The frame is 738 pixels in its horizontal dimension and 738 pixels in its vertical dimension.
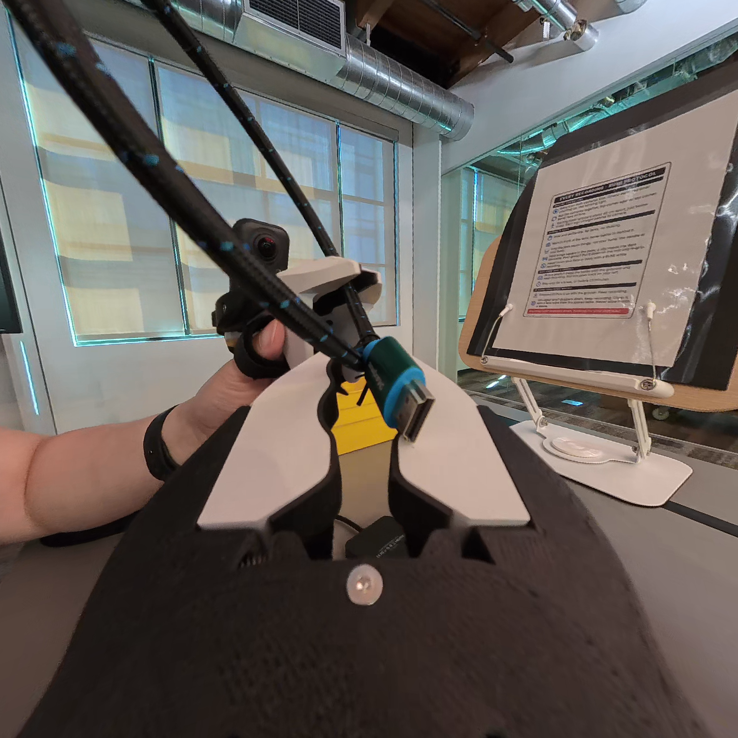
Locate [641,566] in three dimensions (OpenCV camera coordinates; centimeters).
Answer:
(23.3, 16.9, 26.5)

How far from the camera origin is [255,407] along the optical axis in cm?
9.4

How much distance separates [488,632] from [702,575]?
1.162 feet

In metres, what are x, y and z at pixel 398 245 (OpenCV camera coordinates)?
(0.347, -1.439, 3.605)

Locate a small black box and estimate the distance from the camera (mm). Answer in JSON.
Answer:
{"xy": [375, 539], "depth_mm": 287}

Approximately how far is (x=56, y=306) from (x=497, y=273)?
287.3 centimetres

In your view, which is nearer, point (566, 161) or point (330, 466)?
point (330, 466)

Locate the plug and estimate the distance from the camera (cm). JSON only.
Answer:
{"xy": [399, 387], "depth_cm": 9.0}

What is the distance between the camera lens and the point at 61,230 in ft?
6.96

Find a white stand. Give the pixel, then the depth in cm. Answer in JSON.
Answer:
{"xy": [607, 464], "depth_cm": 42.2}

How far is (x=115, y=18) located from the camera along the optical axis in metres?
2.06

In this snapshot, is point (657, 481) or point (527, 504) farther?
point (657, 481)

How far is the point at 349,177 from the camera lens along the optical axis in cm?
325.3

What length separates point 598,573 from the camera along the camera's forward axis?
2.17 inches

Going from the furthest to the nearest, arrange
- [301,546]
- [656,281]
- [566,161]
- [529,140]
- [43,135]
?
[529,140], [43,135], [566,161], [656,281], [301,546]

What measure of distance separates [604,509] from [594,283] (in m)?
0.27

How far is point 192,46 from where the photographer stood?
0.11m

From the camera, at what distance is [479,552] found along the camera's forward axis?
6.1 centimetres

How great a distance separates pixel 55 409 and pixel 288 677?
308.2 cm

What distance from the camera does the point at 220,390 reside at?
0.699ft
